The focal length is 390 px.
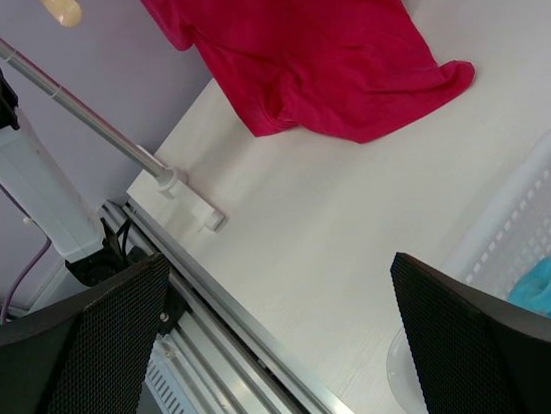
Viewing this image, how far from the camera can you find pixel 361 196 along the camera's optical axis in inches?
19.69

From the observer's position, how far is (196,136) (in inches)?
30.93

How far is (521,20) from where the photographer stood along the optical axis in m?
0.486

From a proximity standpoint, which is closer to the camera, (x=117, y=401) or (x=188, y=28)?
(x=117, y=401)

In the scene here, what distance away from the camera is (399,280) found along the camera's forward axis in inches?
5.46

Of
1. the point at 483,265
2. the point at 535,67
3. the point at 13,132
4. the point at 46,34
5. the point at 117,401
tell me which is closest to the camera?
the point at 117,401

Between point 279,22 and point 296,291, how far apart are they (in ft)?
1.410

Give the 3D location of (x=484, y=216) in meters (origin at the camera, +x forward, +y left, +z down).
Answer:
(0.300, -0.162, 0.007)

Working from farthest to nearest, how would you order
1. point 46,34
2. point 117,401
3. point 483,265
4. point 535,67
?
point 46,34 > point 535,67 > point 483,265 > point 117,401

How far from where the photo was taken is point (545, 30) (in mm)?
461

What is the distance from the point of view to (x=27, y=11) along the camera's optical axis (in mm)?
659

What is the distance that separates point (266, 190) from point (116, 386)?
0.504m

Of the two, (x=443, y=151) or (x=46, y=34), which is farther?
(x=46, y=34)

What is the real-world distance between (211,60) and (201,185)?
0.222 meters

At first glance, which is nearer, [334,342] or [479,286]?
[479,286]

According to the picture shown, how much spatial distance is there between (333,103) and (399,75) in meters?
0.100

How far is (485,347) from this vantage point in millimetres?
79

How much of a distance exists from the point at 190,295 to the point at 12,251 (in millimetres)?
443

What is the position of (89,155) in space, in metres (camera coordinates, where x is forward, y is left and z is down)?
(0.813, 0.384, -0.106)

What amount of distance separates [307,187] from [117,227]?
439mm

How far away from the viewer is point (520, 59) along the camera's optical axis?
462mm

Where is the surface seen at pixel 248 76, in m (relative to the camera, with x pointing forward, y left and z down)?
(0.685, 0.046, -0.227)

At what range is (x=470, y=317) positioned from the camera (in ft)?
0.280
